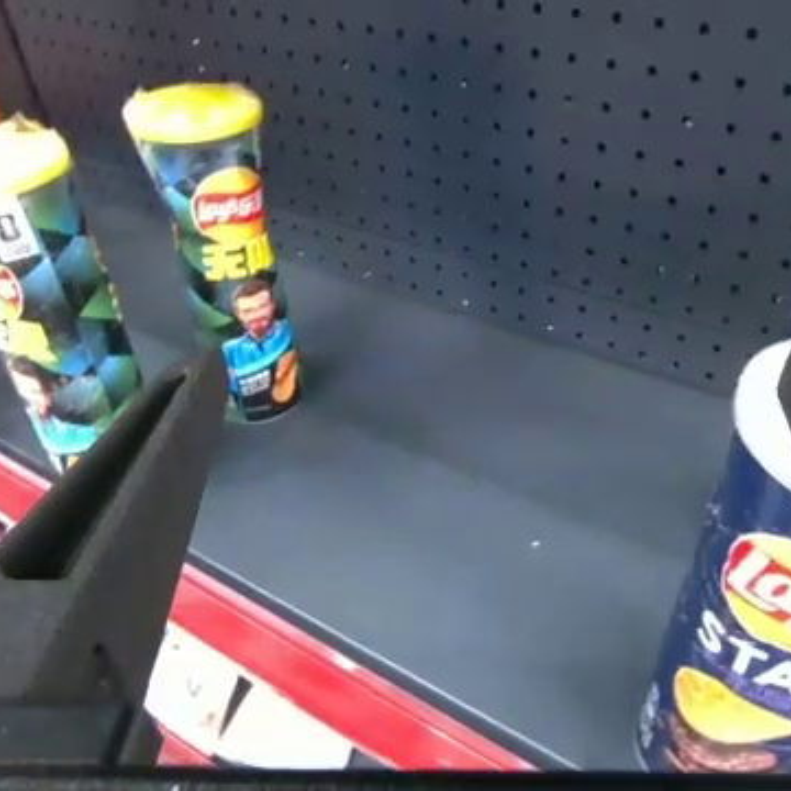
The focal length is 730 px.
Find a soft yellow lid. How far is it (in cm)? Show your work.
Position in the image: (181, 113)
Edge pixels: (124, 114), (260, 114)
Size in the image = 260 − 124 = 136 px
Real size ≈ 6.8 cm
Distance from the camera = focal length × real size / size in the image = 730 × 6.8 / 136 = 36.5 cm
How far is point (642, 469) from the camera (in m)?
0.455
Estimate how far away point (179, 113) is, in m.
0.355
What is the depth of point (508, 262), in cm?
53.8
